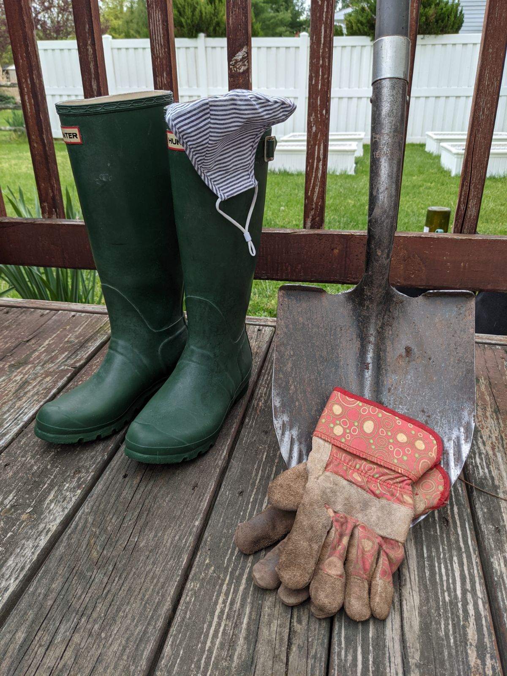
A straight line from the pair of rubber boot @ <151, 283> to the white elastic ear loop @ <246, 224> would be 15 cm long.
Of the two, the pair of rubber boot @ <151, 283> and the striped face mask, the farther is the pair of rubber boot.
Out of the spot at <410, 458> and the green rubber boot @ <124, 259>, the one further from the camera is the green rubber boot @ <124, 259>.
The vector from the green rubber boot @ <124, 259> to the garden glove @ <351, 508> has a length of 40 cm.
The spot at <472, 494> lies at roughly 78 cm from the camera.
Between the white elastic ear loop and the garden glove @ <351, 508>, the nearer to the camera turns out to be the garden glove.
